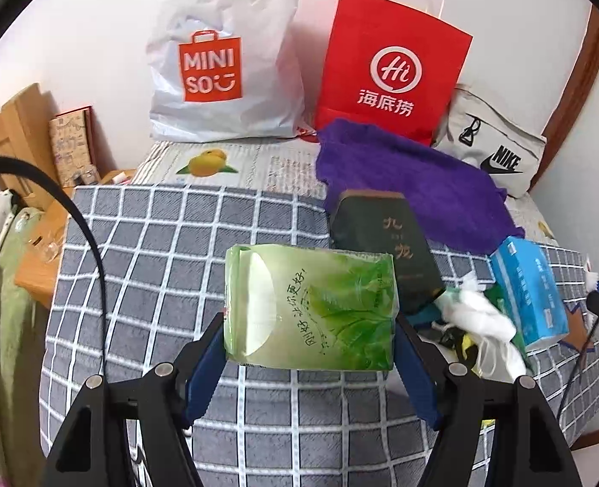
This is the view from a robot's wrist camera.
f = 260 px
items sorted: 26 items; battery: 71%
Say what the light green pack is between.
The light green pack is between the two jaws of the gripper.
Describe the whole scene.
A gripper holds a light green pack with Chinese writing above a grey and white checked cloth. Behind it are a dark packet, a blue box, a purple cloth and some loose items. A white plastic bag, a red bag and a cream Nike bag stand against the wall.
Given the green pack located at (310, 307) and the spot at (279, 197), return the one farther from the camera.
spot at (279, 197)
So how far away from us is the checked bed located at (144, 252) in this picture, in cm?
24.5
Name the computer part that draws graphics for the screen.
The graphics processor, or GPU.
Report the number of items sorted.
26 items
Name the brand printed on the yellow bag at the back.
The bag printed MINISO is white, and no yellow bag is there.
